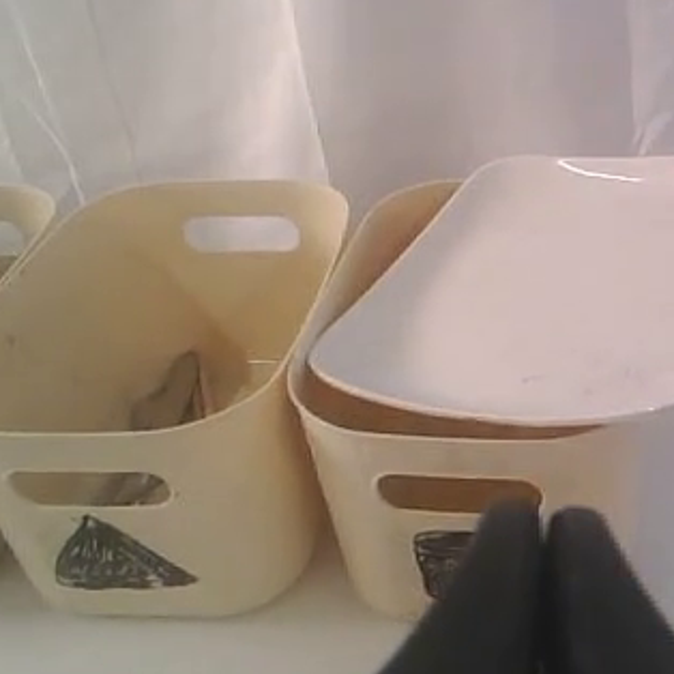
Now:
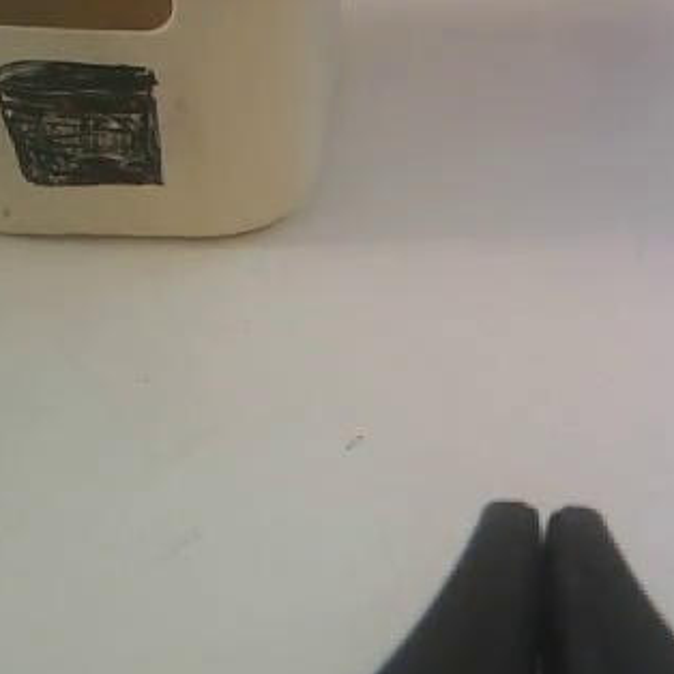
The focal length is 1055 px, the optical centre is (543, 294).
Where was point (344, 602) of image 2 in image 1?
out of view
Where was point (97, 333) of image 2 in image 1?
out of view
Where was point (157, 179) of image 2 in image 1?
hidden
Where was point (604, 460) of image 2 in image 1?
out of view
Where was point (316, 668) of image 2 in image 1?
out of view
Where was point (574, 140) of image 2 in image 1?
out of view
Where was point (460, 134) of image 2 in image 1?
out of view
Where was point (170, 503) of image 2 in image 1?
out of view
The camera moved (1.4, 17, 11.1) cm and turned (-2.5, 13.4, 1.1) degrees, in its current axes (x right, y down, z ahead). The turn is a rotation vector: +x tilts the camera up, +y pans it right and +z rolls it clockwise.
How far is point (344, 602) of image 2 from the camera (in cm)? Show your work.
Same point in image 1: out of view, so can't triangulate
Depth ≈ 28.5 cm
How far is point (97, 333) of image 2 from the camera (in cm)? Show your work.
Same point in image 1: out of view, so can't triangulate
Depth ≈ 37.4 cm
